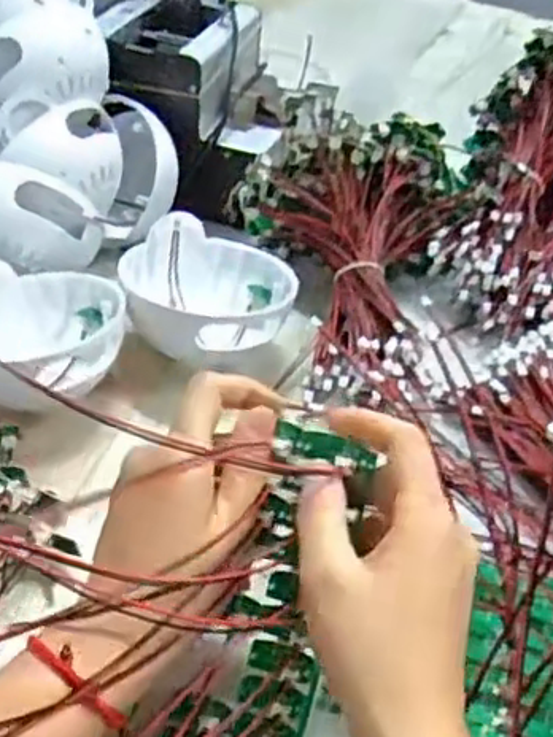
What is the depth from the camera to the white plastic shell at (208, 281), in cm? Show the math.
Opposite edges: (121, 255), (277, 334)
Actual span across the view ≈ 12.1 cm
Apparent span = √((277 − 121)² + (334 − 255)²) = 175 px
Focal length ≈ 910 px
Distance from the camera = focal length × actual span / apparent span = 910 × 12.1 / 175 = 62.9 cm
